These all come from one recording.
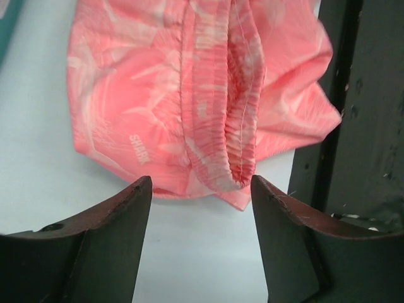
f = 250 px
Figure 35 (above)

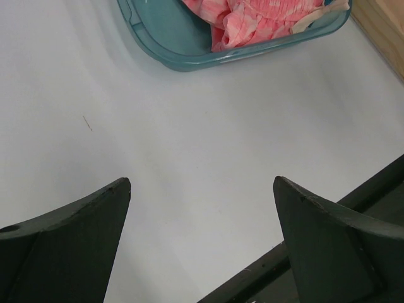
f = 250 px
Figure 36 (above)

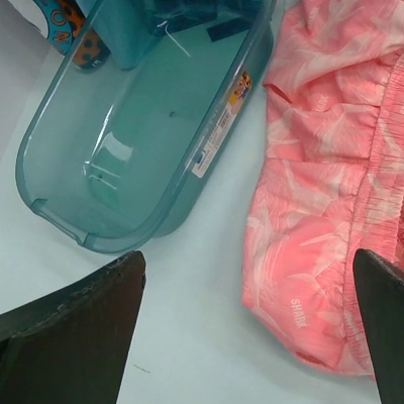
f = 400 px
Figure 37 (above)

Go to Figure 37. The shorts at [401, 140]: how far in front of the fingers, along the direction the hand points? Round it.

About 0.20 m along the axis.

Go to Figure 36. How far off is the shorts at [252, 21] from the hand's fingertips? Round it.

I estimate 0.31 m.

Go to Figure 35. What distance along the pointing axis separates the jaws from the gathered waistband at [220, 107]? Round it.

0.07 m in the pointing direction.

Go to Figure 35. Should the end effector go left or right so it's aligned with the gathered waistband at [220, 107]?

That's right.

